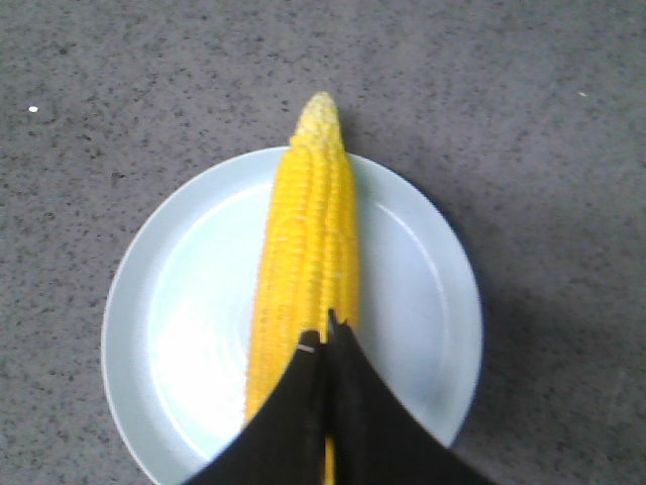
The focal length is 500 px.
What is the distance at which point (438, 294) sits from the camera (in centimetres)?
24.2

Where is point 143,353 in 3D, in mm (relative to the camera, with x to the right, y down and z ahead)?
(-89, 62, 253)

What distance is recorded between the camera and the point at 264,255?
22.5 cm

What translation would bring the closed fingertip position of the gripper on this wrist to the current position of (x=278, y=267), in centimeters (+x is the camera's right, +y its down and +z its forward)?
(-2.1, -1.6, 9.9)

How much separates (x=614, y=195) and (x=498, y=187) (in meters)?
0.055

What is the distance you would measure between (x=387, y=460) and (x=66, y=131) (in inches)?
11.52

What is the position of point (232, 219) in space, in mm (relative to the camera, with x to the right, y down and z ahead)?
(-47, -6, 267)

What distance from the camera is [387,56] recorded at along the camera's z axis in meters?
0.279

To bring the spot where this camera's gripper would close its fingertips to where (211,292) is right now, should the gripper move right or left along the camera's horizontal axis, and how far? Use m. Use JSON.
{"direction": "left", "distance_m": 0.060}

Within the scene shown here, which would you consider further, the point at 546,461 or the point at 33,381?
the point at 33,381

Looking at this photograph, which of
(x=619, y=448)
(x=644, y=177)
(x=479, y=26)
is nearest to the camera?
(x=619, y=448)

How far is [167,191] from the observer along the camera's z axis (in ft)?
0.918

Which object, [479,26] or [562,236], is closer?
[562,236]

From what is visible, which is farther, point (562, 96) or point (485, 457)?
point (562, 96)

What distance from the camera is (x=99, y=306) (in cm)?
27.1

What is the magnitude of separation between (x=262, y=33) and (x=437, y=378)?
0.697 ft

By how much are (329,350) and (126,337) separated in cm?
18.2

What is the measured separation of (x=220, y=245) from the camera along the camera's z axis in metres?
0.266

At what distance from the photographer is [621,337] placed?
236mm

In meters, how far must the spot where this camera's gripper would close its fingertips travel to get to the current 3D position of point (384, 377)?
0.135

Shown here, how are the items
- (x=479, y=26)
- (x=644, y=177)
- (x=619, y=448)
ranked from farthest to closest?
(x=479, y=26), (x=644, y=177), (x=619, y=448)

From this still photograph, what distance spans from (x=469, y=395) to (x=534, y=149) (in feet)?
0.422

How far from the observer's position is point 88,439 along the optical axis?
25.7cm

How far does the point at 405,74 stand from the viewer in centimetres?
27.6

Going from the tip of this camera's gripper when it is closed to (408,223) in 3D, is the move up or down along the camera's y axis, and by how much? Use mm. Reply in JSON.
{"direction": "up", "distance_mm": 35}

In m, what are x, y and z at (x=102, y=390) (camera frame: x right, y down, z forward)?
(-0.113, 0.083, 0.261)

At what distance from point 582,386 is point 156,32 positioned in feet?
0.983
